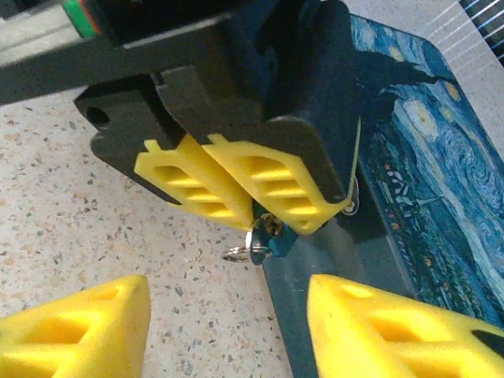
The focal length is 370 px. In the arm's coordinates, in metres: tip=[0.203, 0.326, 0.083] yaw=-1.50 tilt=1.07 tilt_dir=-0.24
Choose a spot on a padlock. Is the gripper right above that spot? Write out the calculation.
Padlock: pixel (267, 230)
Spot straight below the gripper: (140, 322)
Error right in the image ~ 0.016 m
Error up in the image ~ 0.020 m
Image right, in the arm's axes = (cos(yaw), sin(yaw)) = (cos(-1.50), sin(-1.50)) = (0.071, -0.997)
Image up, in the arm's axes = (-sin(yaw), cos(yaw)) = (0.997, 0.071)
Move = error right * image right + error up * image up = 0.016 * (0.071, -0.997) + 0.020 * (0.997, 0.071) = (0.021, -0.015) m
Target = tip + move = (0.203, 0.326) + (0.021, -0.015) = (0.224, 0.311) m
Length of the move = sqrt(0.021**2 + (-0.015)**2) = 0.026 m
Lined up (within 0.02 m)? 0.026 >= 0.02, so no
